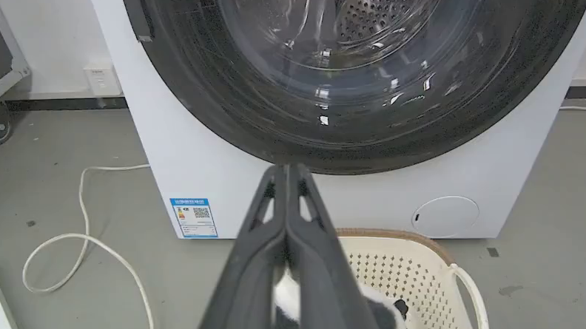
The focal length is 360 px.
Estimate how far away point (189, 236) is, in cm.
69.0
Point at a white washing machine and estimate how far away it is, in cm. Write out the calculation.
Pixel: (347, 32)
Endpoints: (115, 67), (576, 67)
Size in the image = 576 - 115 = 461 px
Real size ≈ 59.6 cm
Distance = focal length · real size / size in the image = 360 · 59.6 / 461 = 46.5 cm
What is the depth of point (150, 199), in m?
0.832
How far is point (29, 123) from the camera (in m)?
1.153
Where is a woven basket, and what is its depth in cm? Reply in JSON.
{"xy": [399, 261], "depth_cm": 55.0}
